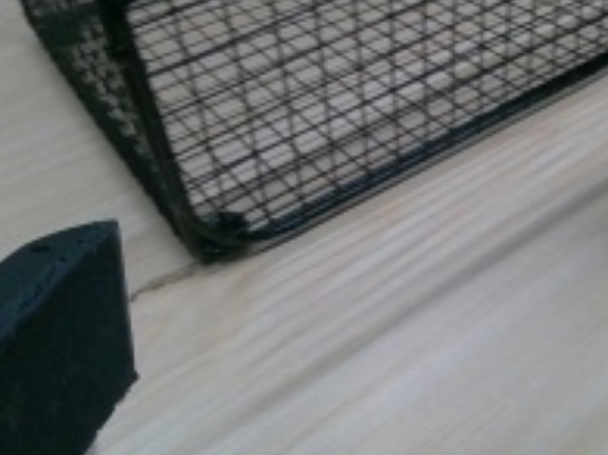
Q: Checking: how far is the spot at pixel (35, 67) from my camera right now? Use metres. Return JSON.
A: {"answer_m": 0.330}
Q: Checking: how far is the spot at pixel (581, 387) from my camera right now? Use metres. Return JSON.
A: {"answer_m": 0.178}
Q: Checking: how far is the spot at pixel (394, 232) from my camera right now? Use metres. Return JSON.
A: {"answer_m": 0.229}
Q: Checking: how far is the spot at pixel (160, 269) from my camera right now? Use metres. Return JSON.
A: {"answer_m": 0.229}
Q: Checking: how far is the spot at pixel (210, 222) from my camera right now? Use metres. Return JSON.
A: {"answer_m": 0.235}
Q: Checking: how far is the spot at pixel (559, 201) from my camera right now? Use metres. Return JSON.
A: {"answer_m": 0.230}
